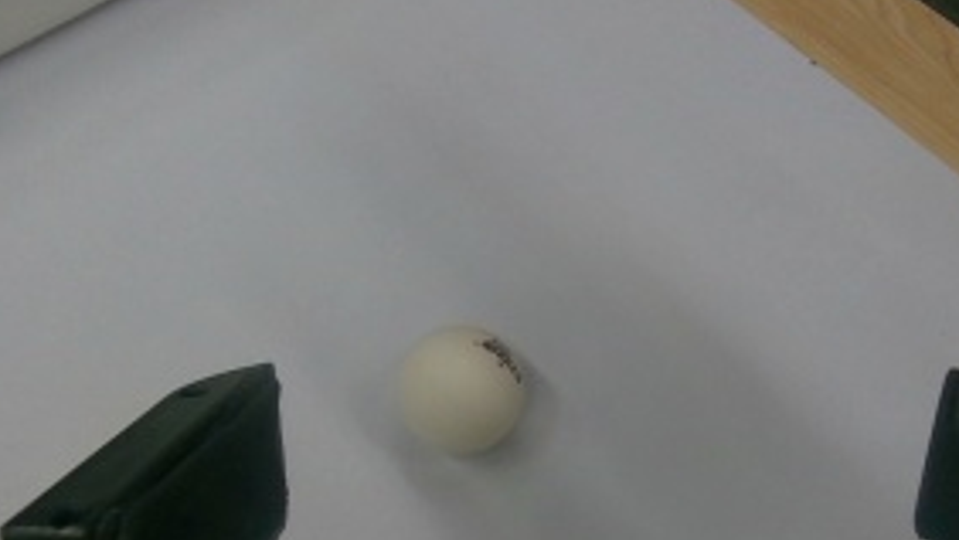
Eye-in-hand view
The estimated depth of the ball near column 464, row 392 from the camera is 8.5 in.
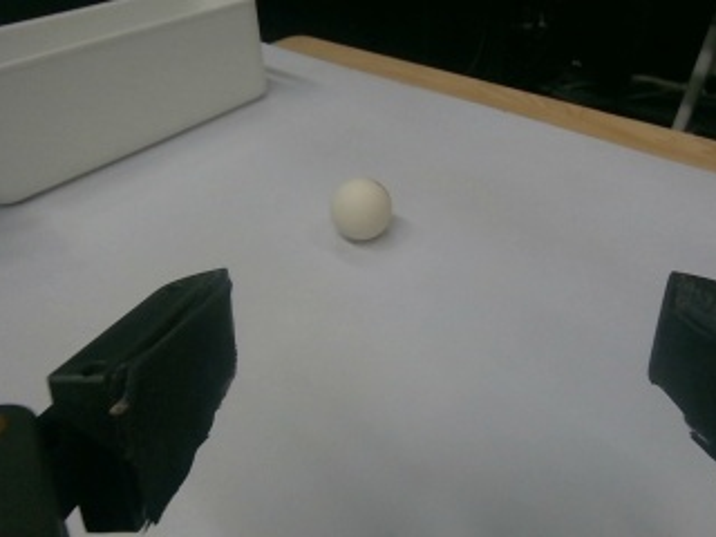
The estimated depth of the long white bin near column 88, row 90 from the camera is 14.3 in.
